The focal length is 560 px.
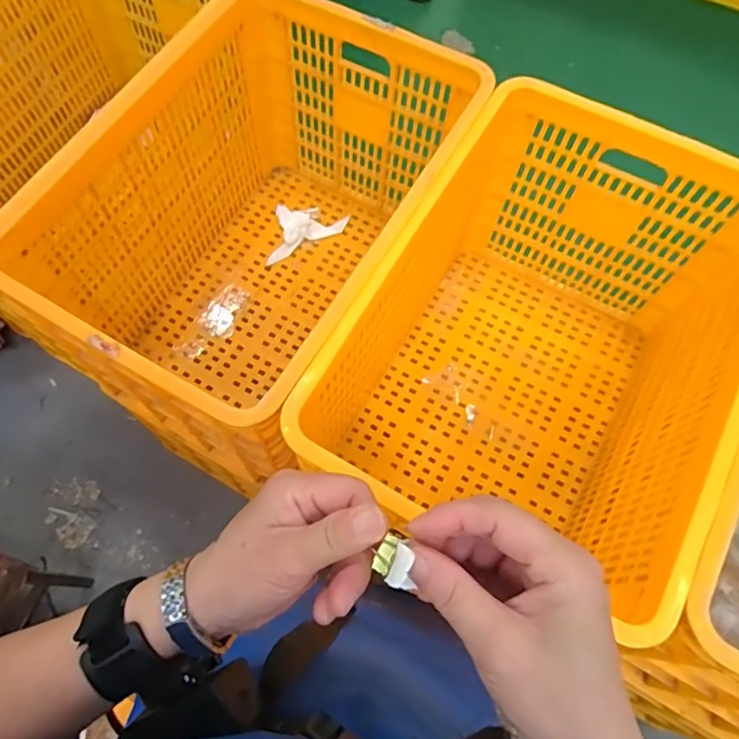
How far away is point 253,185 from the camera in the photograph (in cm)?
112.0

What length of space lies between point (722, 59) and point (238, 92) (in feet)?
5.781

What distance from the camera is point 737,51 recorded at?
6.253 feet

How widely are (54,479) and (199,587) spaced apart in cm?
118.8

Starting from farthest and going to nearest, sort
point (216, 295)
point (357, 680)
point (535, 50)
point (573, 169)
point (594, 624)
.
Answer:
1. point (535, 50)
2. point (216, 295)
3. point (573, 169)
4. point (357, 680)
5. point (594, 624)

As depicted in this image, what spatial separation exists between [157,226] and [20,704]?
0.790 meters

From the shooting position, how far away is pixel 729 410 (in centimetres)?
60.9

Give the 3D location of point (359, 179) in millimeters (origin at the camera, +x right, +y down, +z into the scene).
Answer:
(-23, -370, 1099)

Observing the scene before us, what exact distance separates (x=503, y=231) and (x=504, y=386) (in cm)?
28.3

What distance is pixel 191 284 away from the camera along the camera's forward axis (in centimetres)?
105.7

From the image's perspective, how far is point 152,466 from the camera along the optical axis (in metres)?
1.270

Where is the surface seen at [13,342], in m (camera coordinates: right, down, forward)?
(-0.890, -0.068, 1.334)

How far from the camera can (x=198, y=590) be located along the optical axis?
261mm

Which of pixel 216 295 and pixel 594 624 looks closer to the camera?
pixel 594 624

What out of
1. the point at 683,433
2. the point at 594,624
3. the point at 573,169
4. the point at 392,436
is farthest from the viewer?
the point at 392,436

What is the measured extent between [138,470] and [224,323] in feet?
1.579

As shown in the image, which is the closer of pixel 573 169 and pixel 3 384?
pixel 573 169

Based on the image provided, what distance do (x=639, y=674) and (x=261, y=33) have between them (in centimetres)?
114.2

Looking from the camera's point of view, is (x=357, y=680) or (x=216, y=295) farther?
(x=216, y=295)

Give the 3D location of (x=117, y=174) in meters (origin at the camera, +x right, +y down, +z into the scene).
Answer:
(-0.363, -0.279, 0.783)

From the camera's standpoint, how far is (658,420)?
77.3 cm

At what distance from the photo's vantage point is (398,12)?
214.0 cm

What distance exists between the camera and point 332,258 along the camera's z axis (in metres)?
1.104
